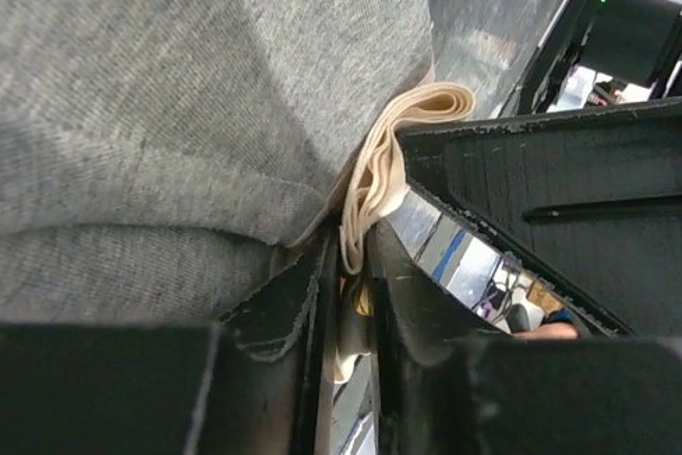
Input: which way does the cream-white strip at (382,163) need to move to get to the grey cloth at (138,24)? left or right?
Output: Left.
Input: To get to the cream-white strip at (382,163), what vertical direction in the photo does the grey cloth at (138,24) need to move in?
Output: Down.
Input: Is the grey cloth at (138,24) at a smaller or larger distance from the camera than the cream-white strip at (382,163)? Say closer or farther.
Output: Closer.
